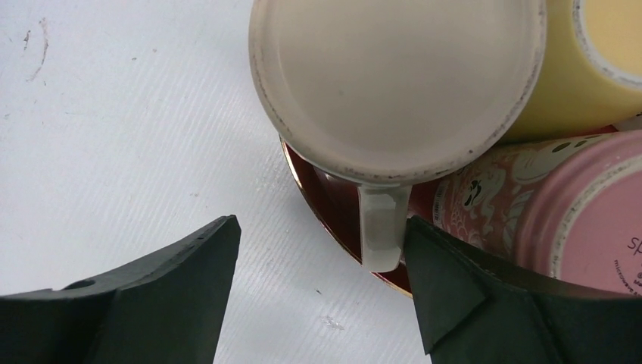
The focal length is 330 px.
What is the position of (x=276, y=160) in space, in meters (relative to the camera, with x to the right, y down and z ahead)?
(-0.031, -0.017, 0.228)

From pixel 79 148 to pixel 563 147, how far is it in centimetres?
29.6

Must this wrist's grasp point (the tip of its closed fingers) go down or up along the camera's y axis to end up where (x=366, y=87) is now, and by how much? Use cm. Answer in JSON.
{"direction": "up", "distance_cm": 4.2}

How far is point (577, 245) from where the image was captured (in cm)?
9.9

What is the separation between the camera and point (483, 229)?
132 mm

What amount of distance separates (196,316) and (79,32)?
0.245 meters

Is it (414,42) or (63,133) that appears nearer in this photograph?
(414,42)

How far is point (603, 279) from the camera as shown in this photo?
0.333ft

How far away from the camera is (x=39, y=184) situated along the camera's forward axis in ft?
0.808

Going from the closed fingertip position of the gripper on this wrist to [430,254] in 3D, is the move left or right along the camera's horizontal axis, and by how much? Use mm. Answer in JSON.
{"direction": "right", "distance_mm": 39}

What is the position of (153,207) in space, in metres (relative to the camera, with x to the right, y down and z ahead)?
(-0.123, 0.016, 0.239)

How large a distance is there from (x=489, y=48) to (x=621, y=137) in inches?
2.42

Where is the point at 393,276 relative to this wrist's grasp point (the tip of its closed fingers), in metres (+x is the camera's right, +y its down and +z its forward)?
(0.045, 0.038, 0.052)

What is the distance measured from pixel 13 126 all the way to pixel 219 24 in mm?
177

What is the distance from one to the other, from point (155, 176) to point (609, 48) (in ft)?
0.837

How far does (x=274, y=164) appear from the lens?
0.749 feet

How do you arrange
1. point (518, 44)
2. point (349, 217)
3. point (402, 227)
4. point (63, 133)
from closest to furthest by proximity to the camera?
point (518, 44), point (402, 227), point (349, 217), point (63, 133)

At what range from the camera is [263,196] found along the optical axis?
0.755ft

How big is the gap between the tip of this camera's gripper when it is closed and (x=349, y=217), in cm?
7.0

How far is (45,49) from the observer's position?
23.9 cm

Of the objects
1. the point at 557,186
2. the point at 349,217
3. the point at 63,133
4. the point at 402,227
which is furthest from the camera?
the point at 63,133

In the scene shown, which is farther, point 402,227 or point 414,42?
point 402,227

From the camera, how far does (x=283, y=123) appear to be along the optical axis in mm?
83

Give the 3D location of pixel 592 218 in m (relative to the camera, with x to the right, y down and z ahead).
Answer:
(0.083, 0.010, 0.099)

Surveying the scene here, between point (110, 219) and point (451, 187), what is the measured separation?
24.0 centimetres

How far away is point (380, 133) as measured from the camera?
0.081 m

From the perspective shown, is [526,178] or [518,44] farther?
[526,178]
